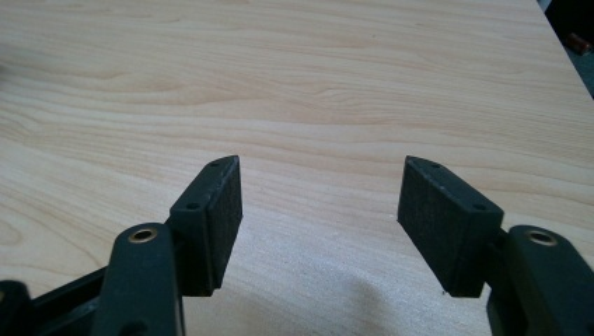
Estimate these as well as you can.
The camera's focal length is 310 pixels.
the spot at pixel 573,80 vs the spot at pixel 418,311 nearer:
the spot at pixel 418,311
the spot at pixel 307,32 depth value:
291 millimeters
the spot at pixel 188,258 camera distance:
71 millimeters
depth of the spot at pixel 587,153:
189 millimeters
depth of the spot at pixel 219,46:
271 millimeters
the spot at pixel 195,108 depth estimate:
213 millimeters
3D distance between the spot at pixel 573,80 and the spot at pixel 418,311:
246 millimeters
